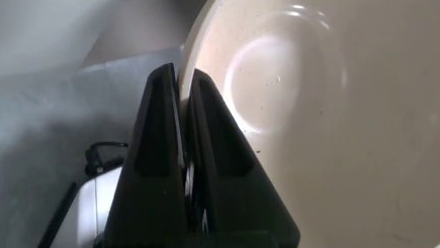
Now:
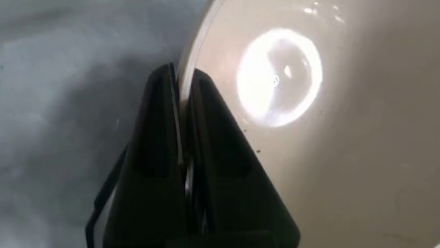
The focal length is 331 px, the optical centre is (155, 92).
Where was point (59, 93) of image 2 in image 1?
out of view
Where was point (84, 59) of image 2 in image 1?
[14, 124]
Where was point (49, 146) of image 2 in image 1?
out of view
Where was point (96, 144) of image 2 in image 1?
[25, 205]
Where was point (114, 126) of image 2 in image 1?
[43, 186]
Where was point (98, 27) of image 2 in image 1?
[28, 95]
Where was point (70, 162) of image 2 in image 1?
out of view
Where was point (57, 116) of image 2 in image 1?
out of view
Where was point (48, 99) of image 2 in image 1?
out of view
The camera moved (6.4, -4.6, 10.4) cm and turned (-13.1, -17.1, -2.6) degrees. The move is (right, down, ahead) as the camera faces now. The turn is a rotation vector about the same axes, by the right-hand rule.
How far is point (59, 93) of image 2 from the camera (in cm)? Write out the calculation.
Same point in image 1: out of view, so can't triangulate
Depth by eye ≈ 68.0 cm
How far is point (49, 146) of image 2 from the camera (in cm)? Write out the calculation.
Same point in image 1: out of view, so can't triangulate
Depth by eye ≈ 68.4 cm
